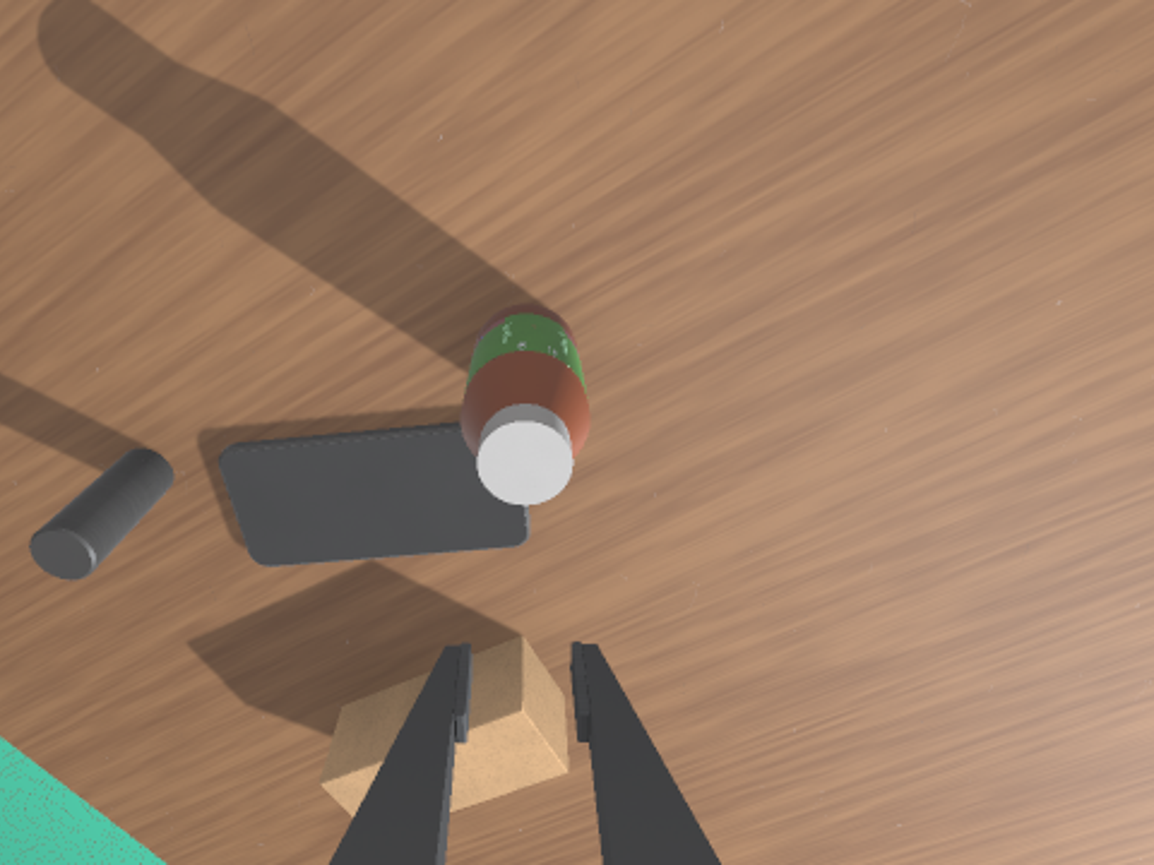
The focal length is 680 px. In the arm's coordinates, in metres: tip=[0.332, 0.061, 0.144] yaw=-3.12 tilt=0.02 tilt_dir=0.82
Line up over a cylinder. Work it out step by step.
Cylinder: pixel (102, 515)
Spot straight below the gripper: (523, 478)
Error right in the picture ≈ -0.176 m
Error up in the picture ≈ -0.044 m
Picture right, in the arm's axes = (cos(yaw), sin(yaw)) = (cos(-3.12), sin(-3.12)) = (-1.000, -0.022)
Picture up, in the arm's axes = (-sin(yaw), cos(yaw)) = (0.022, -1.000)
Move = error right × picture right + error up × picture up = -0.176 × (-1.000, -0.022) + (-0.044) × (0.022, -1.000) = (0.175, 0.048) m
New position = tip + move = (0.332, 0.061) + (0.175, 0.048) = (0.507, 0.109) m
Distance to move = √(0.175² + 0.048²) = 0.181 m
Already lined up (within 0.02 m)? 0.181 ≥ 0.02, so no
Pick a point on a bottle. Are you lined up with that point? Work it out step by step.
Bottle: pixel (525, 404)
Spot straight below the gripper: (523, 478)
Error right in the picture ≈ 0.000 m
Error up in the picture ≈ 0.020 m
Picture right, in the arm's axes = (cos(yaw), sin(yaw)) = (cos(-3.12), sin(-3.12)) = (-1.000, -0.022)
Picture up, in the arm's axes = (-sin(yaw), cos(yaw)) = (0.022, -1.000)
Move = error right × picture right + error up × picture up = 0.000 × (-1.000, -0.022) + 0.020 × (0.022, -1.000) = (0.000, -0.020) m
New position = tip + move = (0.332, 0.061) + (0.000, -0.020) = (0.332, 0.041) m
Distance to move = √(0.000² + (-0.020)²) = 0.02000 m
Lined up (within 0.02 m)? 0.02000 ≥ 0.02, so no
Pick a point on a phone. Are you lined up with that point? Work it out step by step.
Phone: pixel (366, 496)
Spot straight below the gripper: (523, 478)
Error right in the picture ≈ -0.077 m
Error up in the picture ≈ -0.063 m
Picture right, in the arm's axes = (cos(yaw), sin(yaw)) = (cos(-3.12), sin(-3.12)) = (-1.000, -0.022)
Picture up, in the arm's axes = (-sin(yaw), cos(yaw)) = (0.022, -1.000)
Move = error right × picture right + error up × picture up = -0.077 × (-1.000, -0.022) + (-0.063) × (0.022, -1.000) = (0.076, 0.065) m
New position = tip + move = (0.332, 0.061) + (0.076, 0.065) = (0.408, 0.126) m
Distance to move = √(0.076² + 0.065²) = 0.100 m
Lined up (within 0.02 m)? 0.100 ≥ 0.02, so no
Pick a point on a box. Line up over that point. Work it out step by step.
Box: pixel (496, 748)
Spot straight below the gripper: (523, 478)
Error right in the picture ≈ -0.017 m
Error up in the picture ≈ -0.186 m
Picture right, in the arm's axes = (cos(yaw), sin(yaw)) = (cos(-3.12), sin(-3.12)) = (-1.000, -0.022)
Picture up, in the arm's axes = (-sin(yaw), cos(yaw)) = (0.022, -1.000)
Move = error right × picture right + error up × picture up = -0.017 × (-1.000, -0.022) + (-0.186) × (0.022, -1.000) = (0.013, 0.186) m
New position = tip + move = (0.332, 0.061) + (0.013, 0.186) = (0.345, 0.247) m
Distance to move = √(0.013² + 0.186²) = 0.186 m
Already lined up (within 0.02 m)? 0.186 ≥ 0.02, so no
